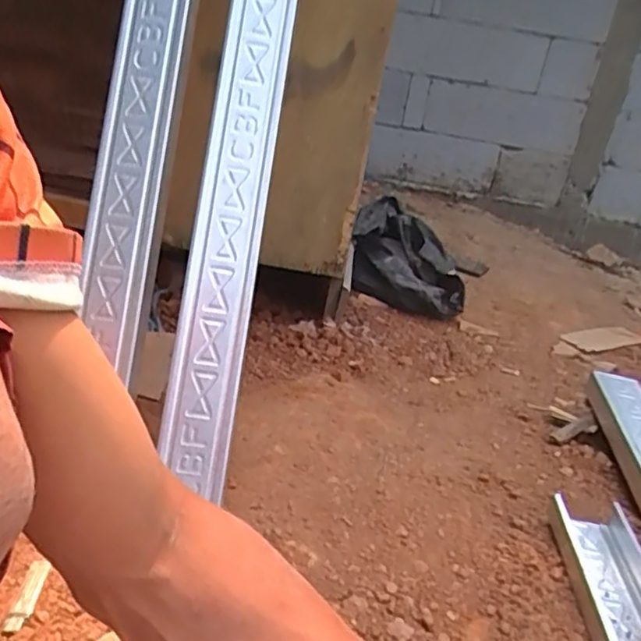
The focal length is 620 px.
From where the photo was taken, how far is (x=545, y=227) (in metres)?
2.261

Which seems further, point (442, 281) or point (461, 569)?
point (442, 281)

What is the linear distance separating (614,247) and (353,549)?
1.918m

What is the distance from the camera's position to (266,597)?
314 mm

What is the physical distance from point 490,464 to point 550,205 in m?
1.607

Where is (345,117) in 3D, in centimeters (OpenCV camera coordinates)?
(3.8, -31.7, 96.8)

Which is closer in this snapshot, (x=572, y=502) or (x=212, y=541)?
(x=212, y=541)

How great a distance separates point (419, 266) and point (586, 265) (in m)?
0.949

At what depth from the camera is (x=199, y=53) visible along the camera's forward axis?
2.665ft

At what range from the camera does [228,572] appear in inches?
12.21

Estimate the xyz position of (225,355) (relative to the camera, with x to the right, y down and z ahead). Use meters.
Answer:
(-0.100, 0.038, 0.658)

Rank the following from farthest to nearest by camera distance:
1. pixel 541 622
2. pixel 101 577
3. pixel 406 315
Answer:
pixel 406 315 > pixel 541 622 > pixel 101 577

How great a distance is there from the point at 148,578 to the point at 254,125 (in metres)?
0.514

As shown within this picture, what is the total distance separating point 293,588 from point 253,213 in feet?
1.442

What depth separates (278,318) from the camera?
44.64 inches

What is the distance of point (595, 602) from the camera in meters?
0.626

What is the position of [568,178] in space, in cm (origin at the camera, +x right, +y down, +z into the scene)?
(83.0, -47.6, 207.6)

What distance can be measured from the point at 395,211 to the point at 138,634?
3.836 feet

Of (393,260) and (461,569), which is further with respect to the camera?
(393,260)

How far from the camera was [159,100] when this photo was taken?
70.0 centimetres

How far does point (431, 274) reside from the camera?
4.340 feet

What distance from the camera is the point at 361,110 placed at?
3.239ft

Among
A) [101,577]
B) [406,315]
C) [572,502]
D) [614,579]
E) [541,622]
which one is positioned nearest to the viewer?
[101,577]
